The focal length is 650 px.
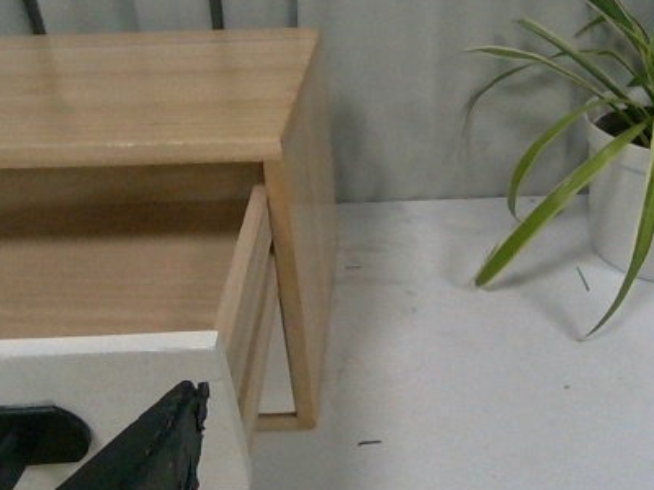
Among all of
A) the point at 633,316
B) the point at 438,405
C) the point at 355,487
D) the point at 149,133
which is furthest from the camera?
the point at 633,316

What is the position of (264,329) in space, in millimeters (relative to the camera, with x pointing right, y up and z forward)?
(-30, -41, 319)

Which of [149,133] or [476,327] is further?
[476,327]

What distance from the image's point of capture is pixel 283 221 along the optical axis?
1.144 feet

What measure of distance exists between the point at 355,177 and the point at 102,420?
1.561ft

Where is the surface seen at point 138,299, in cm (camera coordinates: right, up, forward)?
(-10.5, -3.1, 37.6)

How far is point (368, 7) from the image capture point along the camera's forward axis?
0.580 meters

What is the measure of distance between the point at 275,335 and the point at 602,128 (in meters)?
0.336

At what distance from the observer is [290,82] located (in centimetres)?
41.3

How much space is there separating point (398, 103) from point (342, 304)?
21.2 cm

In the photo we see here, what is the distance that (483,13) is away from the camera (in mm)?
576

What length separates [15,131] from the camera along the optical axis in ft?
1.189

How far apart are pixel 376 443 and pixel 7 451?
0.243 meters

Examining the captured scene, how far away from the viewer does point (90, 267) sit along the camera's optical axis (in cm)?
40.5

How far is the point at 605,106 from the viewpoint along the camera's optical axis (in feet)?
1.795

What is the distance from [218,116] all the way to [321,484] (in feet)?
0.738

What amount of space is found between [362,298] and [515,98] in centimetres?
25.0

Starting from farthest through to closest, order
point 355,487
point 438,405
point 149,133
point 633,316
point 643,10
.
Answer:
point 643,10 > point 633,316 > point 438,405 > point 355,487 > point 149,133

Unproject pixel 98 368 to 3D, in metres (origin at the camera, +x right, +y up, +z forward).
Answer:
(-0.076, -0.041, 0.226)

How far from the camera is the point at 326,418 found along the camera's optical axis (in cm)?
44.1

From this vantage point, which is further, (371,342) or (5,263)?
(371,342)

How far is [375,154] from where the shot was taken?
0.664 m
